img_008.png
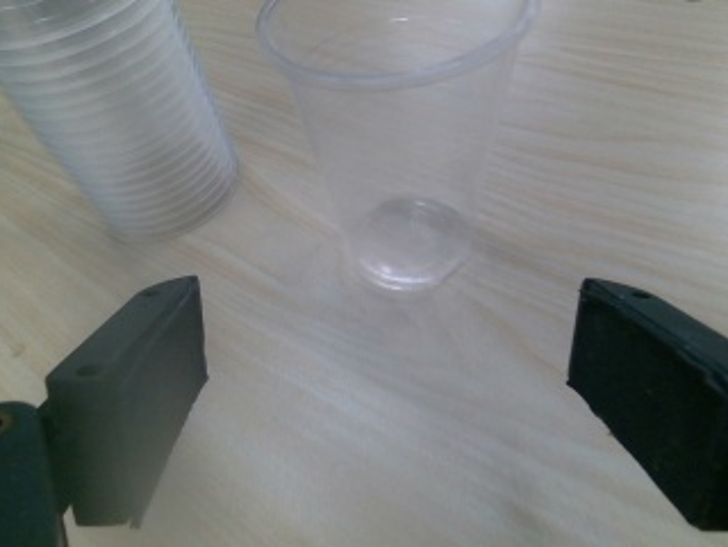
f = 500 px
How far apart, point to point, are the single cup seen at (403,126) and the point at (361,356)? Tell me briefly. Roughly 83 mm.
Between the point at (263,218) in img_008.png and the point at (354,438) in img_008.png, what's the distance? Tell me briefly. Roughly 107 mm.
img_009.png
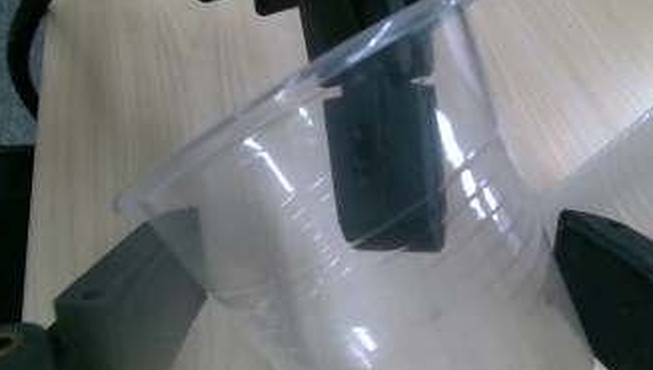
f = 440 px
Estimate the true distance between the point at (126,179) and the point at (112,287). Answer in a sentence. I get 133 mm.
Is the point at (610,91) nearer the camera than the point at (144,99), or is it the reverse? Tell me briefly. the point at (144,99)
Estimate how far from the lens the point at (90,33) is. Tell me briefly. Roughly 231 mm from the viewpoint.
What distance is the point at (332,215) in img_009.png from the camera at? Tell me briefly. Somewhere near 86 mm.
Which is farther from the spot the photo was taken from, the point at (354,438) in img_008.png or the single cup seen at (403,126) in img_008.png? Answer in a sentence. It would be the point at (354,438) in img_008.png.
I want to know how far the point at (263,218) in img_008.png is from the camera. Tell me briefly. Close to 216 mm.
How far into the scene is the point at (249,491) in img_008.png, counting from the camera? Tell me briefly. 148 mm from the camera.
